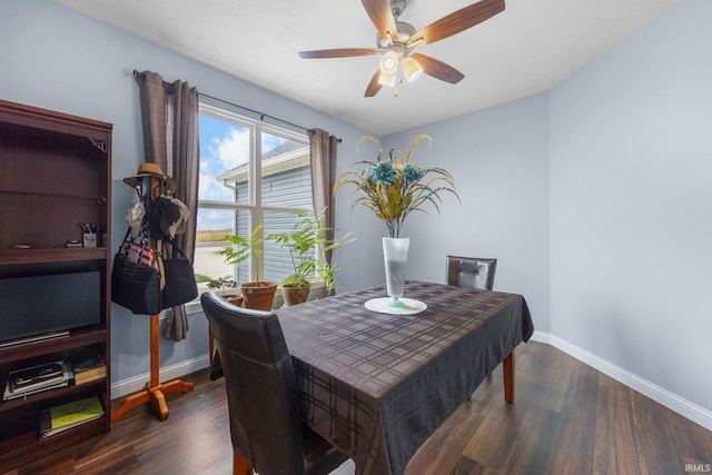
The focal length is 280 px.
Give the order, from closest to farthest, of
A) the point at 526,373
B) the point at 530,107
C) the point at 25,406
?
the point at 25,406 < the point at 526,373 < the point at 530,107

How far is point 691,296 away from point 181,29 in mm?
3944

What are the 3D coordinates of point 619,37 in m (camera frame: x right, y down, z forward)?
(2.02, -1.54, 2.17)

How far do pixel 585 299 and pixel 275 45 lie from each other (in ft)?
11.5

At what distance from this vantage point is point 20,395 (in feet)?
4.85

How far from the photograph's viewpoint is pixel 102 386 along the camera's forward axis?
1.76 metres

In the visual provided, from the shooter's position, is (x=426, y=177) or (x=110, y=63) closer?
(x=110, y=63)

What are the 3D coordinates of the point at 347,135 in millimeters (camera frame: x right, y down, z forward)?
(-115, -1410, 3893)

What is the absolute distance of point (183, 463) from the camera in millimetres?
1475

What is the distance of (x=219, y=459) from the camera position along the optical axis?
1.50m

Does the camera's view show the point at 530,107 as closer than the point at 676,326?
No

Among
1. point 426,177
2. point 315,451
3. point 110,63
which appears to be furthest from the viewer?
point 426,177

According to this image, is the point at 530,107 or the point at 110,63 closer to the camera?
the point at 110,63

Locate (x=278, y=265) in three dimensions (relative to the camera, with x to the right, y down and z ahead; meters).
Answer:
(-0.89, 0.32, 3.25)

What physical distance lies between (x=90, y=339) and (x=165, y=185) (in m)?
1.08

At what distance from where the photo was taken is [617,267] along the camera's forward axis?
2.34m

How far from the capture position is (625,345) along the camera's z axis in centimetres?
227

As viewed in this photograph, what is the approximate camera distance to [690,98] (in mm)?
1842

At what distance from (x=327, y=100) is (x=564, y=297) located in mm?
3279

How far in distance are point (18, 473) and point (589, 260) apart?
412 centimetres

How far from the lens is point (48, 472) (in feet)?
4.67

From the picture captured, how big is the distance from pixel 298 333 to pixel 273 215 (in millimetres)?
2133

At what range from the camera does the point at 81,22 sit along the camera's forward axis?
1.90m
